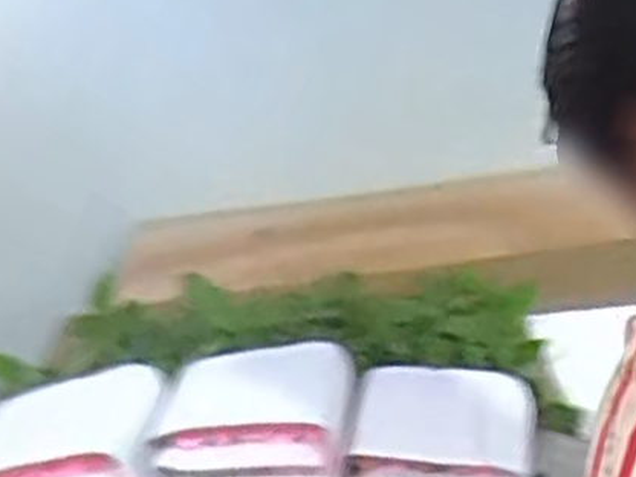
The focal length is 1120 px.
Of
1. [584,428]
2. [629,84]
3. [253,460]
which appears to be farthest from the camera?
[584,428]

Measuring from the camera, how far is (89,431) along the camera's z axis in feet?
4.078

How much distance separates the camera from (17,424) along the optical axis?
1241mm

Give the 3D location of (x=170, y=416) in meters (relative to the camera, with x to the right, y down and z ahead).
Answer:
(-0.158, 0.191, 1.234)

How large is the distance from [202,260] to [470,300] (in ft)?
2.293

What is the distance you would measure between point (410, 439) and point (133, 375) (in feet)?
1.008

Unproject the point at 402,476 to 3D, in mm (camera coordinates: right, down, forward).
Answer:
(81, 224, 1071)

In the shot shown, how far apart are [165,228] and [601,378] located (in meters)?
0.884

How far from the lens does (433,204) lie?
1.873 metres

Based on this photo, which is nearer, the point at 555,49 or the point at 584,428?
the point at 555,49

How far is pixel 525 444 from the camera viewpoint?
1.219m

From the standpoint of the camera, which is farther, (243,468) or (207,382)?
(207,382)

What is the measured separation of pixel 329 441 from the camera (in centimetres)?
104.5

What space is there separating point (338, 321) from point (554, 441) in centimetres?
29.4

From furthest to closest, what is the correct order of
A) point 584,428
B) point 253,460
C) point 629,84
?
point 584,428, point 253,460, point 629,84

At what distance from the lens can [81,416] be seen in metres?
1.237

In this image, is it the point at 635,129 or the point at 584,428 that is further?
the point at 584,428

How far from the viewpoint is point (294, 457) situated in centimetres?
105.1

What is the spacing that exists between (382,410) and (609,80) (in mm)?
680

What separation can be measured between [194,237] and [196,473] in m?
0.910

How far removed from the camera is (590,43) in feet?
2.088

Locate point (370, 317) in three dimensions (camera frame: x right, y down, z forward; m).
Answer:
(0.064, 0.095, 1.368)

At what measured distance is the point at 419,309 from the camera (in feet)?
4.499
